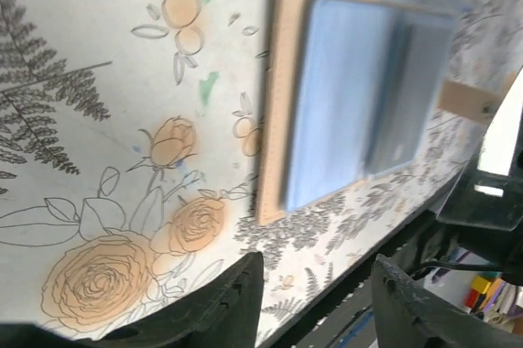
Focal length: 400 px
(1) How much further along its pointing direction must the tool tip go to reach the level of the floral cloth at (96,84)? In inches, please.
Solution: 0.8in
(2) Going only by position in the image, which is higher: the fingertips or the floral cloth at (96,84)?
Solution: the floral cloth at (96,84)
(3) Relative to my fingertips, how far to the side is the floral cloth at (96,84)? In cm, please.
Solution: 6.3cm to the left
